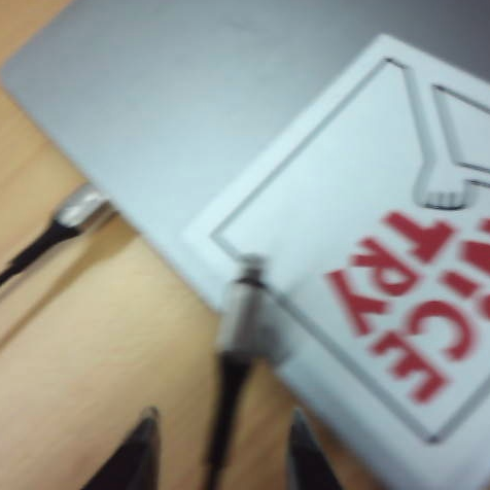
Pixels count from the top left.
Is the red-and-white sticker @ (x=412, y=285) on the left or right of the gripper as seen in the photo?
Going by the photo, right.
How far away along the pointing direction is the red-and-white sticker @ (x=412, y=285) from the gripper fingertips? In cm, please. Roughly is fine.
3 centimetres forward.
